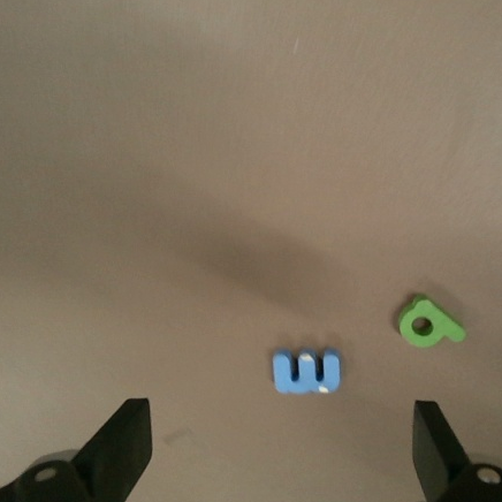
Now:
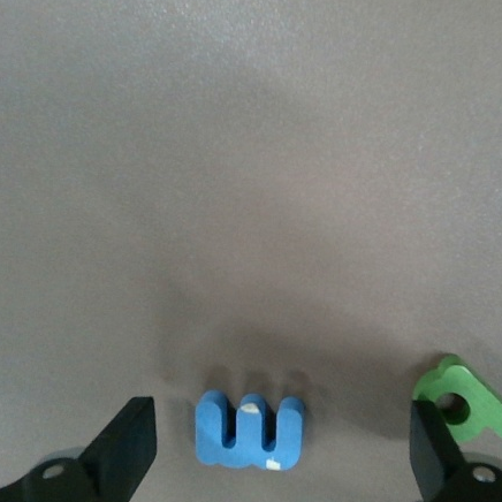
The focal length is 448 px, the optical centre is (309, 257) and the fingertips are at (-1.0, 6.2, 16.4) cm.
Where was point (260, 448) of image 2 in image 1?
[315, 380]
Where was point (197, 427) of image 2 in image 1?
[275, 371]
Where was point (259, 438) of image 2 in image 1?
[314, 374]
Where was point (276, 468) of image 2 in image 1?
[325, 391]
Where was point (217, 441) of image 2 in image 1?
[287, 378]
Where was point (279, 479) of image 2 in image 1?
[327, 398]
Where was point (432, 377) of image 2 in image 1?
[408, 308]
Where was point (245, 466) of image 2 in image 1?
[306, 392]
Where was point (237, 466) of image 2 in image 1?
[301, 392]
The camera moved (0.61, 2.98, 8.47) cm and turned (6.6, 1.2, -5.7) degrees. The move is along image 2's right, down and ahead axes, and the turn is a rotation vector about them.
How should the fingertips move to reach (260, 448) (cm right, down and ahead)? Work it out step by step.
Same point in image 1: (315, 380)
Lens distortion: small
With the camera's turn undone = (315, 380) rotated by (-6.6, -1.2, 5.7) degrees = (290, 437)
Parallax in x = 290 - 260 = 30 px
Pixels from centre = 290 - 309 = -19 px
Depth = (focal length · move right - pixels from centre · move ahead) / parallax = (448 · 0.61 - (-19) · 8.47) / 30 = (273.28 - (-160.93)) / 30 = 434.21 / 30 = 14.5 cm
Right of the camera = (x - centre x) · depth / focal length = (260 - 309) · 14.5 / 448 = -1.6 cm
Down from the camera = (y - centre y) · depth / focal length = (448 - 257) · 14.5 / 448 = 6.2 cm
Offset = (right, down, depth) - fingertips = (-1.6, 6.2, 14.5) - (-1.0, 6.2, 16.4) = (-0.6, 0.0, -1.9) cm
Would closing now pinch that exact spot? yes
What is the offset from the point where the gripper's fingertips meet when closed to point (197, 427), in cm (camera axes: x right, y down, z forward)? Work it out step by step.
Same point in image 1: (275, 371)
Lens distortion: small
With the camera's turn undone = (275, 371) rotated by (-6.6, -1.2, 5.7) degrees = (250, 423)
Parallax in x = 250 - 197 = 53 px
Pixels from centre = 250 - 309 = -59 px
Depth = (focal length · move right - pixels from centre · move ahead) / parallax = (448 · 0.61 - (-59) · 8.47) / 53 = (273.28 - (-499.73)) / 53 = 773.01 / 53 = 14.6 cm
Right of the camera = (x - centre x) · depth / focal length = (197 - 309) · 14.6 / 448 = -3.6 cm
Down from the camera = (y - centre y) · depth / focal length = (427 - 257) · 14.6 / 448 = 5.5 cm
Offset = (right, down, depth) - fingertips = (-3.6, 5.5, 14.6) - (-1.0, 6.2, 16.4) = (-2.6, -0.7, -1.8) cm
Would closing now pinch that exact spot? maybe
